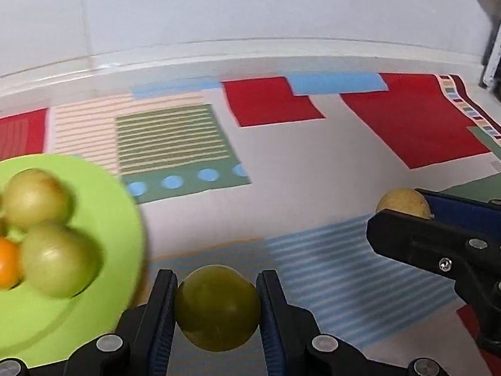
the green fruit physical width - 3cm
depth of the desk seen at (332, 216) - 26cm
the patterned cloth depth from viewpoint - 36cm
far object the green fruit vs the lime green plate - the lime green plate
